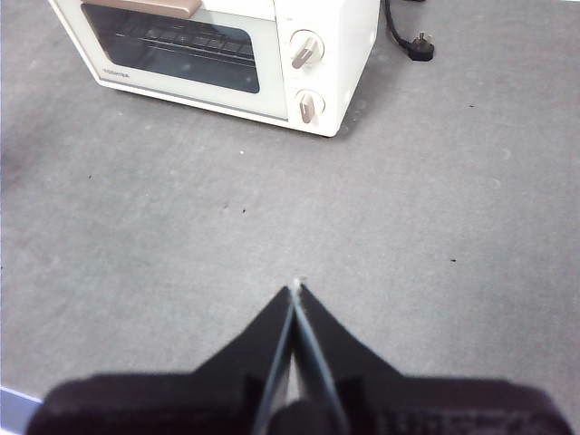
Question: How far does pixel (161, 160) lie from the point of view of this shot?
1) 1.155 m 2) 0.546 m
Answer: 2

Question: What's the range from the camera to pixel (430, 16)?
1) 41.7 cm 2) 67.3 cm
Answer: 2

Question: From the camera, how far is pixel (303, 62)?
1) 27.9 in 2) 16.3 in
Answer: 2

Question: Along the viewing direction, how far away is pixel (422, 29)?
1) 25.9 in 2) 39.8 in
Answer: 1

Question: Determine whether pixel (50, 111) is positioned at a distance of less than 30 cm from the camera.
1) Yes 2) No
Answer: 2

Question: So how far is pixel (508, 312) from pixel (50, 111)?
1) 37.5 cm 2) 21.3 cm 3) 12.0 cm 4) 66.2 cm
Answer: 4

